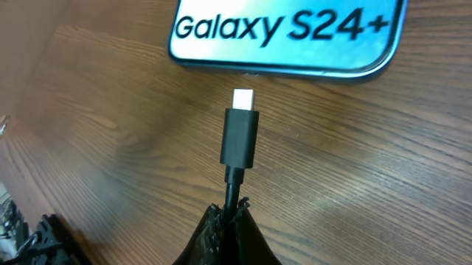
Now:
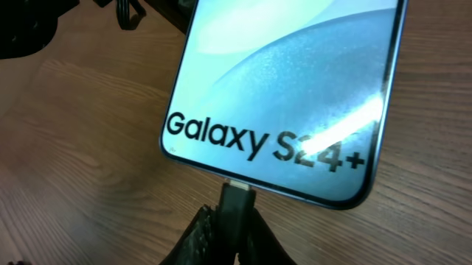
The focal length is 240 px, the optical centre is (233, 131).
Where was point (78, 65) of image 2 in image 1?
[90, 29]
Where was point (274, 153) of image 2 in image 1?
moved
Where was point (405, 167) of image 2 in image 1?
[430, 118]
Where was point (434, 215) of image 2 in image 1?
[459, 166]
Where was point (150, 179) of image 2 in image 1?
[165, 139]
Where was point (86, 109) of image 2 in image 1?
[101, 73]
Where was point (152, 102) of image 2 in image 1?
[164, 63]
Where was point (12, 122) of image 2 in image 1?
[33, 90]
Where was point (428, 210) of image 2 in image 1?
[452, 161]
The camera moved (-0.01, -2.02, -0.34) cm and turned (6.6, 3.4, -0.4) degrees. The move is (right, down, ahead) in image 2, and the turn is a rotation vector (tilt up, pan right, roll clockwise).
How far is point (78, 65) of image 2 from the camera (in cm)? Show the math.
Match in image 1: (90, 29)
Lens distortion: small
Without the rotation = (90, 29) rotated by (-6.6, -3.4, 0.4) degrees = (77, 56)
Disparity in y = 56 - 65 = -9 px, too small to triangulate
Depth by eye ≈ 58.9 cm
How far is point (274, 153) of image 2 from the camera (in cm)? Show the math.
Match in image 1: it moved, so can't triangulate
Depth by eye ≈ 7.4 cm
